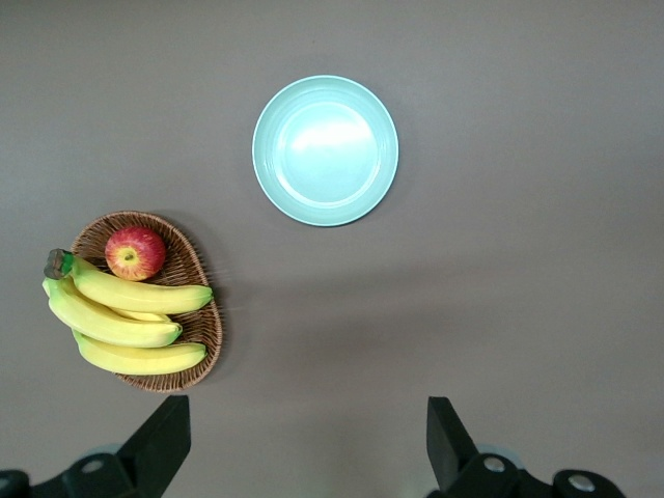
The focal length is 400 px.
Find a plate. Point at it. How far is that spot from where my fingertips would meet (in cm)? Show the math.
Where the fingertips would meet: at (310, 405), depth ≈ 16.4 cm
Plate: at (326, 142), depth ≈ 55.3 cm
Forward = object depth - fingertip depth = 55.3 - 16.4 = 38.9 cm
Right of the fingertips ≈ -0.2 cm
Down from the fingertips ≈ -21.5 cm
Distance = √(forward² + right² + down²) = √(38.9² + (-0.2)² + (-21.5)²) = 44.4 cm
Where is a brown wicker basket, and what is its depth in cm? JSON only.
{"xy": [183, 267], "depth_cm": 58.5}
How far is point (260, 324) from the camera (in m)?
0.608
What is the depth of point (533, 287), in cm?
57.3
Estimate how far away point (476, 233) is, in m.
0.565
